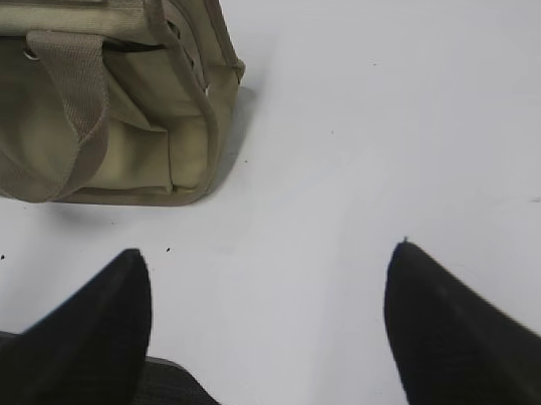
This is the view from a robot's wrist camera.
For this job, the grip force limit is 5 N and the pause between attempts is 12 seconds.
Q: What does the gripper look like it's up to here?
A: It is open near a khaki canvas bag, perhaps about to handle it, though the exact task isn't clear.
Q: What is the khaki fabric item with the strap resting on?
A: A white, lightly marked surface
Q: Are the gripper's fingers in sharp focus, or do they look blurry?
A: The dark gripper fingers look blurry, while the scene beyond them is sharper.
Q: Need depth of the bag @ column 81, row 82 from the camera. A rough figure will do.
A: Around 31 cm.
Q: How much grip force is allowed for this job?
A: The grip force limit is 5 N.
Q: Please give distance of the bag @ column 81, row 82 from point column 430, row 350. A rough figure will do.
A: Close to 28 cm.
Q: Point column 146, row 63 and point column 57, row 312: which of them is farther from the lens?
A: Looks like point column 146, row 63.
